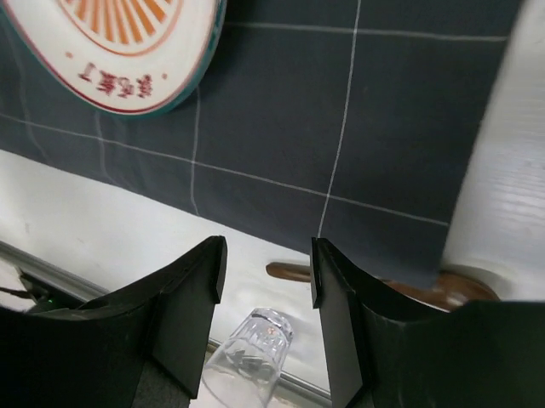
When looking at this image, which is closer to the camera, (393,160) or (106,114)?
(393,160)

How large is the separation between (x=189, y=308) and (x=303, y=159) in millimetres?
128

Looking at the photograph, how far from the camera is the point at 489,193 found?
17.0cm

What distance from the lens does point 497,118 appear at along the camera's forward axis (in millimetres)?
152

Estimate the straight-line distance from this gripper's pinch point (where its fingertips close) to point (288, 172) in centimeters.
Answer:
7.6

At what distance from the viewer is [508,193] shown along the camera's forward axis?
0.544ft

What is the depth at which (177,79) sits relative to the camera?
8.03 inches

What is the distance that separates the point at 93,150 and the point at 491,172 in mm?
302

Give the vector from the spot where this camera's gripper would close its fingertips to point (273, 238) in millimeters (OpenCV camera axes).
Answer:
(1, 7, 89)

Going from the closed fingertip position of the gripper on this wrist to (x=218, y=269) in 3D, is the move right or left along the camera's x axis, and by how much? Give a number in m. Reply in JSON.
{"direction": "left", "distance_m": 0.020}

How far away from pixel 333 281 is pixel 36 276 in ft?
2.017

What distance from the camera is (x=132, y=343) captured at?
0.062 metres

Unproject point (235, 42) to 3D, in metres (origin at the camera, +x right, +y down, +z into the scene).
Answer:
(-0.025, -0.090, 0.188)

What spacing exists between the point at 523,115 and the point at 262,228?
6.39 inches

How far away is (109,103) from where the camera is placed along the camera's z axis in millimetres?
241

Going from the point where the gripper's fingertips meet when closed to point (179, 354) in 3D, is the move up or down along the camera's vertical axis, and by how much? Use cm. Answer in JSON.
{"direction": "down", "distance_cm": 2.2}

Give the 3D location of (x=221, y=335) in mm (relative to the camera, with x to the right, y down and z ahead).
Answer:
(-65, 150, 373)

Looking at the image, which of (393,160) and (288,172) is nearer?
(393,160)

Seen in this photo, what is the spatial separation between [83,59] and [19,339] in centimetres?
26.1

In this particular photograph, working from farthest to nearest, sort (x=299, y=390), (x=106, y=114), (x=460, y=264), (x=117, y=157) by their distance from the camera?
(x=299, y=390) > (x=117, y=157) > (x=106, y=114) > (x=460, y=264)

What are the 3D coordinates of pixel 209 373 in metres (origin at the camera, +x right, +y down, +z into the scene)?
(-0.058, 0.140, 0.269)

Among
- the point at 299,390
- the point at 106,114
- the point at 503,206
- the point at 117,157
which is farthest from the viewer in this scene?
the point at 299,390

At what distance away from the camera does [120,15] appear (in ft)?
0.693

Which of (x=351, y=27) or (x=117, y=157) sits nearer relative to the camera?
(x=351, y=27)

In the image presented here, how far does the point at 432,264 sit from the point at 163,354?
0.491 ft

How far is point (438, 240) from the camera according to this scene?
0.176 meters

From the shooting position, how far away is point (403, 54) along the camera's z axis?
6.06 inches
